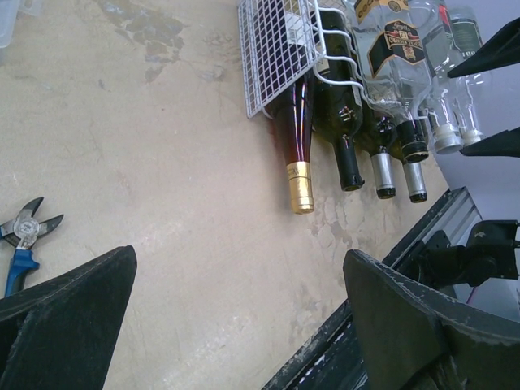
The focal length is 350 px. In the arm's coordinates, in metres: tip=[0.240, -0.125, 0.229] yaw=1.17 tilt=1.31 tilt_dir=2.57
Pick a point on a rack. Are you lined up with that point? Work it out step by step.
Rack: at (273, 49)
Where the gripper would land if lowered vertically: (112, 305)
Gap right in the picture ≈ 0.130 m
Gap up in the picture ≈ 0.324 m
Picture right, in the arm's axes = (cos(yaw), sin(yaw)) = (cos(1.17), sin(1.17)) = (0.390, 0.921)
Picture up, in the arm's axes = (-sin(yaw), cos(yaw)) = (-0.921, 0.390)
Move = gap right * picture right + gap up * picture up = 0.130 * (0.390, 0.921) + 0.324 * (-0.921, 0.390) = (-0.248, 0.246) m
New position = tip + move = (0.240, -0.125) + (-0.248, 0.246) = (-0.008, 0.121) m
Length of the move = sqrt((-0.248)^2 + 0.246^2) = 0.349 m
Lined up (within 0.02 m)? 0.349 >= 0.02, so no
